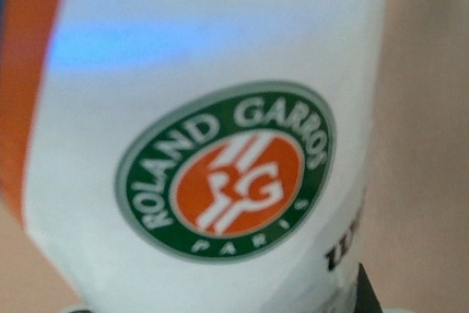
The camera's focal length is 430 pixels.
Could you tell me the width of the round green-orange logo seen at (x=223, y=177)?
[A] 5.3 cm
[B] 3.5 cm
[B]
How far is the round green-orange logo seen at (x=223, y=177) from where the picture was taken?
[A] 9.3 cm
[B] 6.3 cm
[B]
